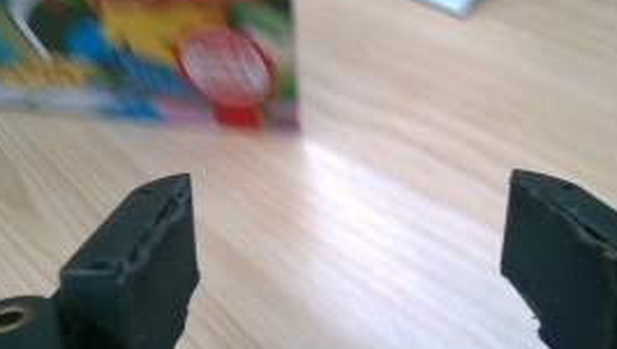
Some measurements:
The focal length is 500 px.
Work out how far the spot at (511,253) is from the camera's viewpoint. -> 9 centimetres
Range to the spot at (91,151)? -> 20 centimetres
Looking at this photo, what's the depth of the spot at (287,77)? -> 18 centimetres
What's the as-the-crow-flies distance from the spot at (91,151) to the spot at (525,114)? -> 18 centimetres
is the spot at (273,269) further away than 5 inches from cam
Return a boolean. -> true
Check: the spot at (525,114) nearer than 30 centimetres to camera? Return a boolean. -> true
